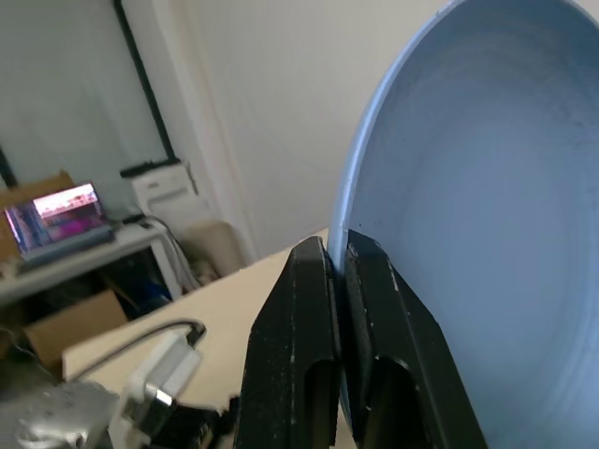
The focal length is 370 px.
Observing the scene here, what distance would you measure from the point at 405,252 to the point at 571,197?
9.9 centimetres

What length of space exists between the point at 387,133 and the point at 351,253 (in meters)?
0.047

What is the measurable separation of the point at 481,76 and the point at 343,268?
0.322 ft

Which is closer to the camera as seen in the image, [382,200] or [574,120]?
[382,200]

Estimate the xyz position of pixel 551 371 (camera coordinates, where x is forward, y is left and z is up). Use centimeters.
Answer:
(14.9, -10.4, -6.0)

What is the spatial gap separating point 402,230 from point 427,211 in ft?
0.042

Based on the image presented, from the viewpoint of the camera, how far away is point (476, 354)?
0.437 ft

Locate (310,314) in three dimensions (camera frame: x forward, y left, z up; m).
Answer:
(0.065, -0.003, -0.016)

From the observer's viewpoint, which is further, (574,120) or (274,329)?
(574,120)

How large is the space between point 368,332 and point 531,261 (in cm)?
12.0

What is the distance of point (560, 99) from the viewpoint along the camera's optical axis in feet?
0.500

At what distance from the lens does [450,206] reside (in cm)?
12.7

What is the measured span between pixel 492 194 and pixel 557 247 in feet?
0.157

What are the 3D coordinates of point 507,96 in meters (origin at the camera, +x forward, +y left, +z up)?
(0.140, -0.081, 0.049)

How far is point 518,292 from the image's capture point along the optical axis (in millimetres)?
146

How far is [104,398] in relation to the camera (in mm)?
234

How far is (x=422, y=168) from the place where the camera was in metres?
0.120

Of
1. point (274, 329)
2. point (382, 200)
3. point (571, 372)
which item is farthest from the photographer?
point (571, 372)

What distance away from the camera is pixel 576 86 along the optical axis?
0.152 metres

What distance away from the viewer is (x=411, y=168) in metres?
0.117

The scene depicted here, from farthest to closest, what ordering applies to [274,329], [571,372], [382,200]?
[571,372]
[382,200]
[274,329]

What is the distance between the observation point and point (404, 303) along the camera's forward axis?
0.067 meters
